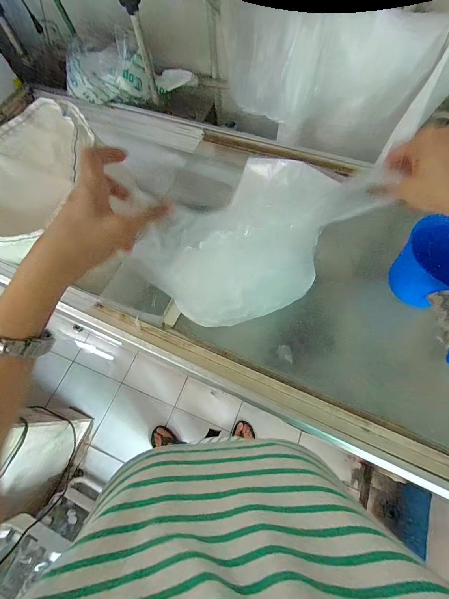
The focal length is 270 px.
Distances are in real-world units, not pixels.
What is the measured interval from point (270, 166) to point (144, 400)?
4.441 feet

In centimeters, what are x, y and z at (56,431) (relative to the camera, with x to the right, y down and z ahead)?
(-71.4, 56.3, 115.0)

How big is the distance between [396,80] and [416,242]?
0.482 meters

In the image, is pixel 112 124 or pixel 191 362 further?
pixel 112 124

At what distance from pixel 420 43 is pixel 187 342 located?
830mm

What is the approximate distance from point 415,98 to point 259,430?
1450mm

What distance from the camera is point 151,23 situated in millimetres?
863

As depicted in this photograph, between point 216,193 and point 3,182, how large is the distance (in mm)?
680

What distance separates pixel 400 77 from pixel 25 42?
4.345 ft

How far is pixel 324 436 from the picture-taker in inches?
19.76

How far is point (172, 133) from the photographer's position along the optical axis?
2.907 ft

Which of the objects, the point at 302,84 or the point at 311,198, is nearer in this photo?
the point at 311,198

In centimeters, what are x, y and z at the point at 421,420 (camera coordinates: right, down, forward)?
(51.8, 31.7, 70.6)

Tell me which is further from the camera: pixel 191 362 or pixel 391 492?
pixel 391 492

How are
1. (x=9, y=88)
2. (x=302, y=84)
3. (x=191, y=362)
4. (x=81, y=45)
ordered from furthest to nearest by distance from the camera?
(x=9, y=88), (x=81, y=45), (x=302, y=84), (x=191, y=362)

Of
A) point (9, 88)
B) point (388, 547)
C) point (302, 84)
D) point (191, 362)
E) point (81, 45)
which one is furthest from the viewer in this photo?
point (9, 88)

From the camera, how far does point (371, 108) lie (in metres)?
0.731

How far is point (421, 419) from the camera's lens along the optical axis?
70.9cm

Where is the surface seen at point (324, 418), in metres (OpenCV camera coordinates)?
(0.186, 0.222, 0.504)

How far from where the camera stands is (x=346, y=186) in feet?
1.917

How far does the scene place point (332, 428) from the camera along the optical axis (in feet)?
1.634

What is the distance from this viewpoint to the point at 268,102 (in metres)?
0.758

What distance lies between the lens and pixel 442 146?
239 mm
